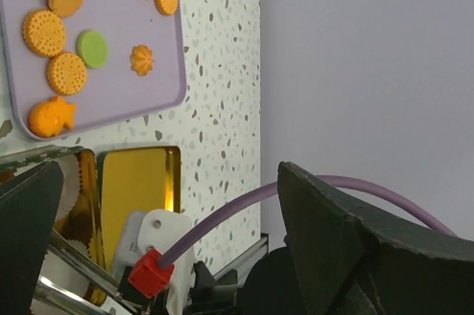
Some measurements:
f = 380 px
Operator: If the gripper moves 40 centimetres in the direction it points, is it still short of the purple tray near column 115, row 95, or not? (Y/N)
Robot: N
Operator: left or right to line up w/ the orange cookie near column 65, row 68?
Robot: Left
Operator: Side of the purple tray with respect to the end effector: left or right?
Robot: Left
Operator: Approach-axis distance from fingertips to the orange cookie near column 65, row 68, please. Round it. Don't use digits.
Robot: Twenty-two centimetres
